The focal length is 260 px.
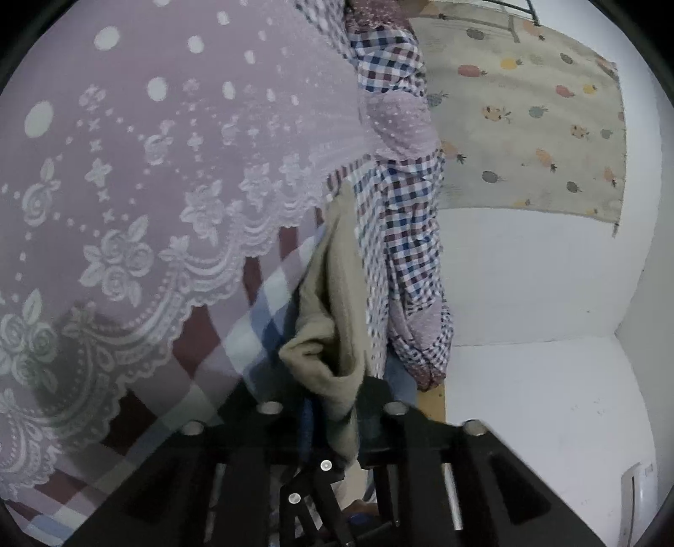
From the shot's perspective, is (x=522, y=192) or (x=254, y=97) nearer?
(x=254, y=97)

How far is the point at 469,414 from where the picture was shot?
136.4 centimetres

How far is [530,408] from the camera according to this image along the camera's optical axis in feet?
4.07

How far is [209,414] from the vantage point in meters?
0.10

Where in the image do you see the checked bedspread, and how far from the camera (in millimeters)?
[269, 303], 156 millimeters

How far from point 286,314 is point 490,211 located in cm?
144.8

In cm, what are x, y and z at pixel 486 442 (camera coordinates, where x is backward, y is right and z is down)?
(-5.9, 4.7, 4.5)

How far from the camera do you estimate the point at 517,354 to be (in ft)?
5.30

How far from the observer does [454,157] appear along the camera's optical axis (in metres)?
1.09

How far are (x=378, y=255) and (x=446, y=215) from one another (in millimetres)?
784

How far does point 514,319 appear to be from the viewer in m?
1.57

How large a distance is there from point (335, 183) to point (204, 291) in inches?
11.69

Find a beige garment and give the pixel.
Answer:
(337, 294)

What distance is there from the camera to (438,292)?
1.11 m

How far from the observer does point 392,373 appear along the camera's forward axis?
4.354ft

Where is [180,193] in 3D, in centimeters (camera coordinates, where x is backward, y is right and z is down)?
(-7.7, -5.4, -3.6)

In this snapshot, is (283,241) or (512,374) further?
(512,374)

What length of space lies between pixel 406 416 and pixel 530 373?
208.0 centimetres

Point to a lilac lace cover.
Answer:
(147, 168)

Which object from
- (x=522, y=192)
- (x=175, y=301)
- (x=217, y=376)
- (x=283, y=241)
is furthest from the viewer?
(x=522, y=192)
